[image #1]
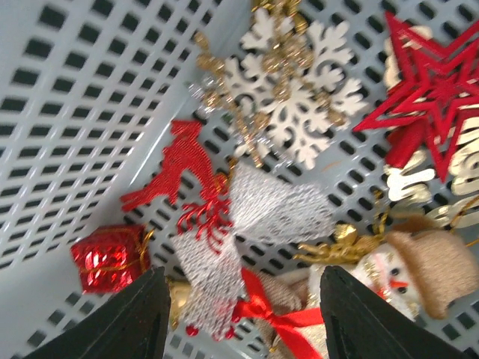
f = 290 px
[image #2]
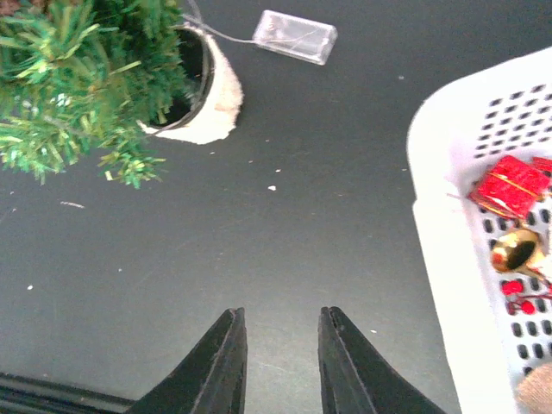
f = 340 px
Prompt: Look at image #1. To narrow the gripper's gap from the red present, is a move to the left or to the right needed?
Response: Left

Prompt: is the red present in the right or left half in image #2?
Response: Right

